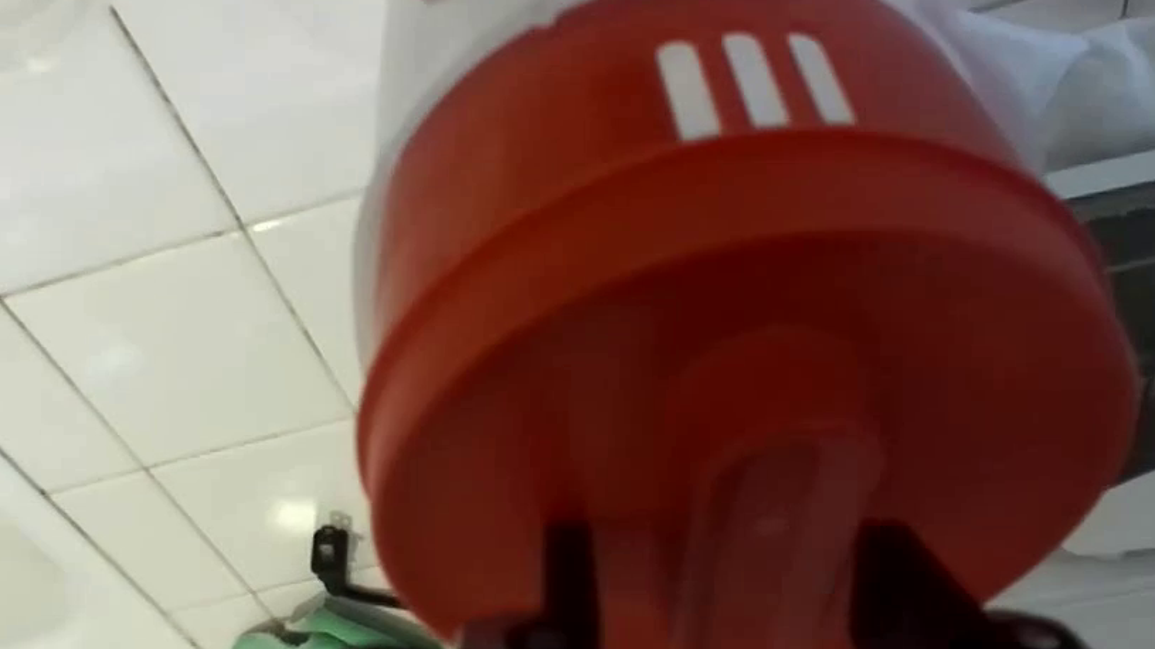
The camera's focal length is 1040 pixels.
For a two-finger grasp, how wide is the red lid located at x=750, y=329?
That'd be about 10cm.

